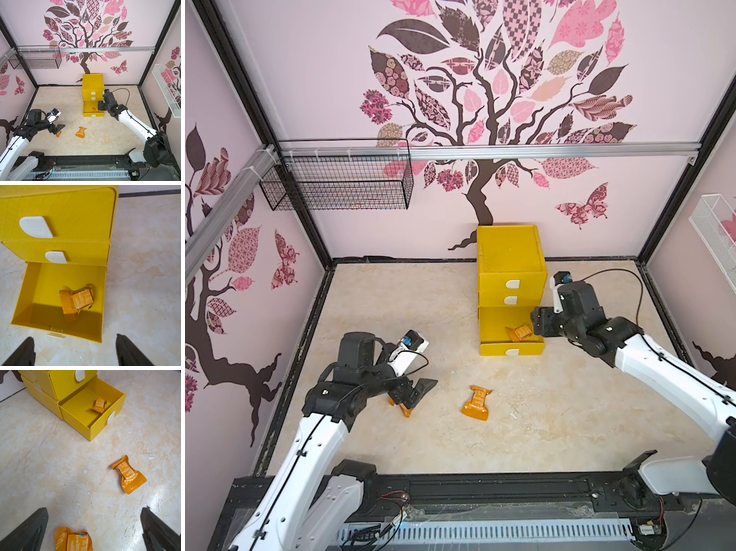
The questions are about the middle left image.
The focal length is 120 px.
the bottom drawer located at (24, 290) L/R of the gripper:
left
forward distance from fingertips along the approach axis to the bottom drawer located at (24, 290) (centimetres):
17.2
